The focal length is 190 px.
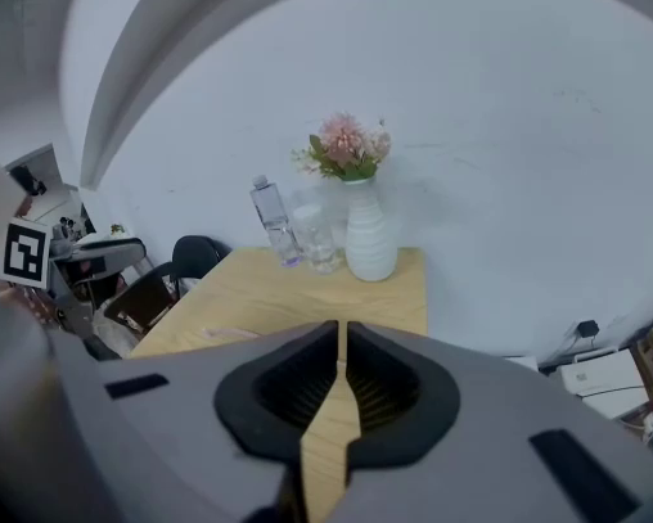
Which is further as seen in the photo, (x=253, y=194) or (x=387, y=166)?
(x=253, y=194)

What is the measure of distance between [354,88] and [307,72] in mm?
101

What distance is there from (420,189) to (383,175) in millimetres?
81

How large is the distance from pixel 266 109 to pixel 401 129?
0.971 ft

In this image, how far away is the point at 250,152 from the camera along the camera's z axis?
425 mm

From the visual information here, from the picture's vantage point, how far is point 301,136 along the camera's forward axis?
1.174ft

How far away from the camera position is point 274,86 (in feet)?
1.000

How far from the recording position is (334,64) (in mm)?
245

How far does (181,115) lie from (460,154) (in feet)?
2.507

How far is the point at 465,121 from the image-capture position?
228mm

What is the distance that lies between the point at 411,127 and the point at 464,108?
0.332 ft

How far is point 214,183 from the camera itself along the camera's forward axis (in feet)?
1.765

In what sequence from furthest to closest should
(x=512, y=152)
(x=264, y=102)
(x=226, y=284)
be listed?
(x=226, y=284), (x=264, y=102), (x=512, y=152)

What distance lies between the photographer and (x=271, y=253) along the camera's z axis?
57.5cm

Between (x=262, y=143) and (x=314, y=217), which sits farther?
(x=262, y=143)

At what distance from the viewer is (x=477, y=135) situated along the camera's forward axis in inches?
9.21

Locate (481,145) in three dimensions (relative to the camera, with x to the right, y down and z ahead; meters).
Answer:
(0.274, -0.197, 0.241)

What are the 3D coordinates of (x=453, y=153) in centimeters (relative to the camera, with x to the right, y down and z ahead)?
(22.9, -19.0, 27.2)

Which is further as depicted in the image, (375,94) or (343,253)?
(343,253)

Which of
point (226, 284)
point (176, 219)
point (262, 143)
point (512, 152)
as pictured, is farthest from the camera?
point (176, 219)

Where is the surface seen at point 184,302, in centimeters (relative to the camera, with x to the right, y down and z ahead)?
(-38.5, 12.1, 47.6)

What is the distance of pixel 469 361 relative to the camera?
6.4cm

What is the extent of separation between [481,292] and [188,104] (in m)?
0.978
